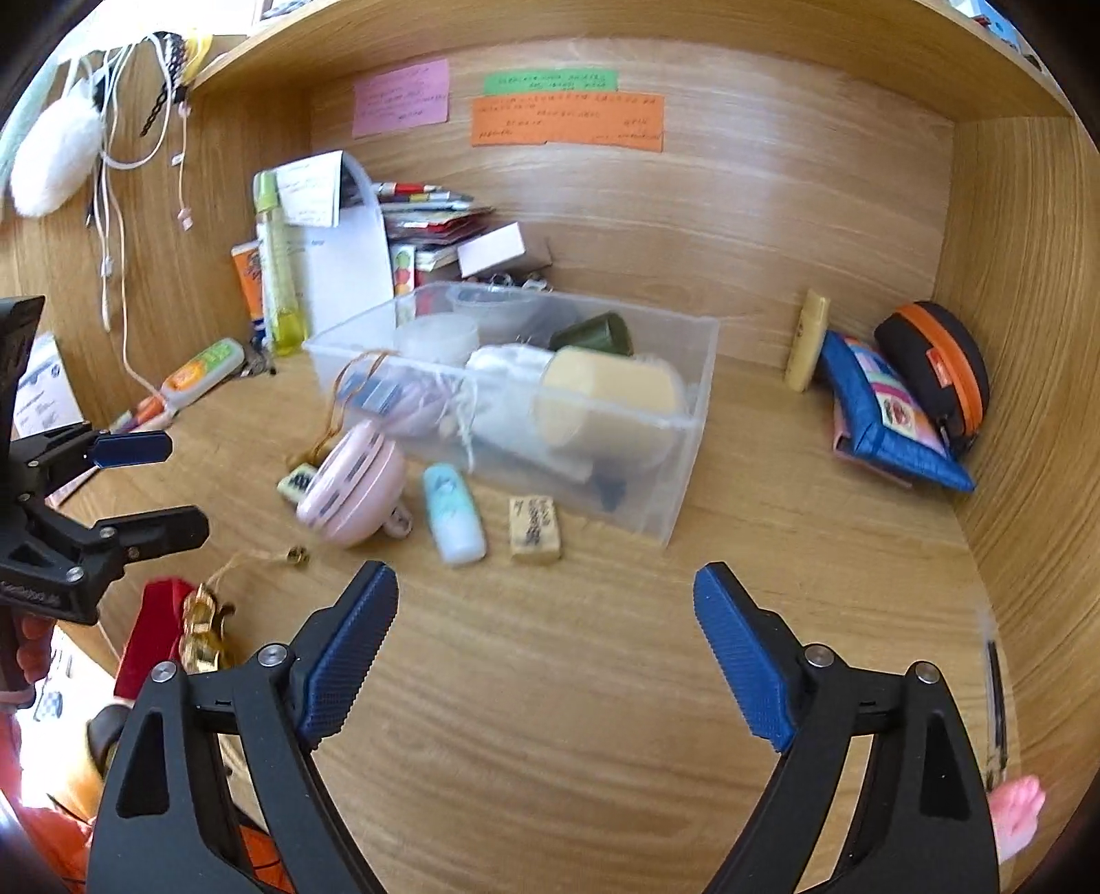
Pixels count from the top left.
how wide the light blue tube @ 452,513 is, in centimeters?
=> 2.6 centimetres
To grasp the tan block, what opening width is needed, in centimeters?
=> 2.6 centimetres
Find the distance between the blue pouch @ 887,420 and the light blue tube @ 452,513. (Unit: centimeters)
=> 29.4 centimetres
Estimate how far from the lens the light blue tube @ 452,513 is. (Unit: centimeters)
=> 21.5 centimetres
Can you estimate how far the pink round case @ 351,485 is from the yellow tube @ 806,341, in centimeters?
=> 39.2 centimetres
